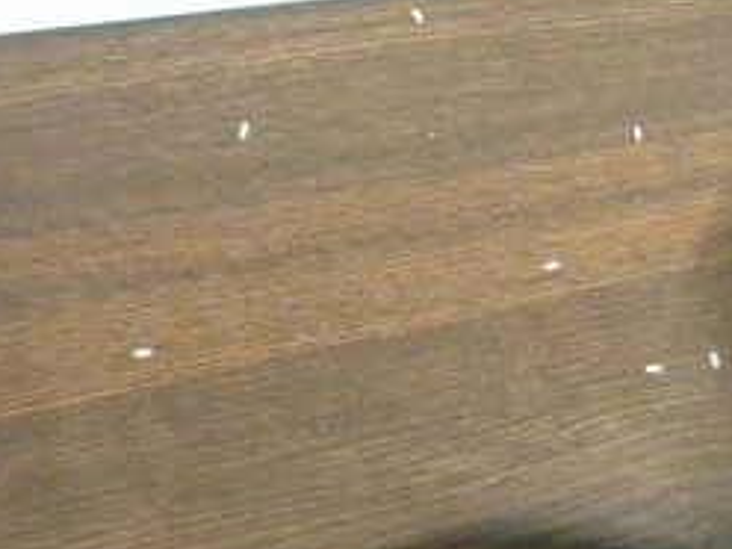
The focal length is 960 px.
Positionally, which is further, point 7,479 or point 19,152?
point 19,152

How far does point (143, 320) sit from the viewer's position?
0.37 m

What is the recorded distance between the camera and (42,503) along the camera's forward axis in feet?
1.12

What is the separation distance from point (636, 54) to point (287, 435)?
0.758 feet

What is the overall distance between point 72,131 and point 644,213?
23.2 cm

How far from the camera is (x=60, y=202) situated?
0.38 m

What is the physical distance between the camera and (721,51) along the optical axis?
0.44 metres

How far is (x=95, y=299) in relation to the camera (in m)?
0.37

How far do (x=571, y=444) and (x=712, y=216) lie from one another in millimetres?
123

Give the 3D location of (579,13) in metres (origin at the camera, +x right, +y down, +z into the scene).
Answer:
(0.098, -0.118, 0.436)

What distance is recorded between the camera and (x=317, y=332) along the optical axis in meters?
0.37

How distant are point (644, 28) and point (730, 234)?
4.13 inches

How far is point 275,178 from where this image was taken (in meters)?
0.39

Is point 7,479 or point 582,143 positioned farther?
point 582,143

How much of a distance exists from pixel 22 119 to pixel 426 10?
0.17 metres

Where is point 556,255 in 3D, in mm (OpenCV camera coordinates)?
(79, -8, 393)

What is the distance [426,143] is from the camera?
1.328 ft

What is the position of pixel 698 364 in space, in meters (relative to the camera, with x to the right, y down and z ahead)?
(0.137, 0.037, 0.381)

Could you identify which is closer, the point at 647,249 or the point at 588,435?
the point at 588,435

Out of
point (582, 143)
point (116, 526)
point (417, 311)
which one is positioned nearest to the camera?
point (116, 526)

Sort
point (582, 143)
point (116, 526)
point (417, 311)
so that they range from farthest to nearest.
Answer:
1. point (582, 143)
2. point (417, 311)
3. point (116, 526)

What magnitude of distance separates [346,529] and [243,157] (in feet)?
0.50

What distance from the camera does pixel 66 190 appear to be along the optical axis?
38.3 cm
